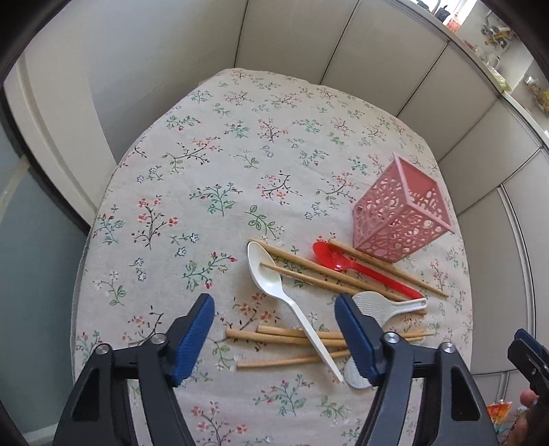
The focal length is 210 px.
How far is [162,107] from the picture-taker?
1.297 feet

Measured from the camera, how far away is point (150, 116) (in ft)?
1.206

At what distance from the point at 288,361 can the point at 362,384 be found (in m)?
0.094

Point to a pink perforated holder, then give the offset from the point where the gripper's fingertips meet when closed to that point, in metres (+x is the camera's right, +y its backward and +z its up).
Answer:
[401, 220], offset (0.121, -0.046, 0.055)

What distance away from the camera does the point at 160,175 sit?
21.6 centimetres

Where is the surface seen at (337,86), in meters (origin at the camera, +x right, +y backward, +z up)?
(0.276, -0.736, 0.697)

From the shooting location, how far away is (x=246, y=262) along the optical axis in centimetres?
20.7

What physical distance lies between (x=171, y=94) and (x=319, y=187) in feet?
1.572

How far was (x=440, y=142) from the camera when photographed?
802 millimetres

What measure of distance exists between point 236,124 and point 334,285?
0.874 ft

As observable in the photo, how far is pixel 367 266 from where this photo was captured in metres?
0.239

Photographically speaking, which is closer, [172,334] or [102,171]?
[172,334]

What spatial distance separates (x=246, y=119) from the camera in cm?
29.5

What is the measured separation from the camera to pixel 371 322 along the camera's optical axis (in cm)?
8.3

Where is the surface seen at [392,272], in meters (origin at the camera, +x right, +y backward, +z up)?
(0.151, -0.242, -0.041)

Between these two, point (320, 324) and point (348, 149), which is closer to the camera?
point (320, 324)

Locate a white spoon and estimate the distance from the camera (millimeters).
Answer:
(268,274), 205 millimeters

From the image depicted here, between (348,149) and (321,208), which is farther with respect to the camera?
(348,149)

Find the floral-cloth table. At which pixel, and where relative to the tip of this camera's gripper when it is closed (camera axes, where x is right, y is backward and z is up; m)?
(206, 154), offset (-0.089, -0.116, 0.146)

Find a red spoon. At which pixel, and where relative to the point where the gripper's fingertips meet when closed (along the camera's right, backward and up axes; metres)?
(343, 264), offset (0.075, -0.094, 0.009)

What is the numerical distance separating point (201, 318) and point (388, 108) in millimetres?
1106
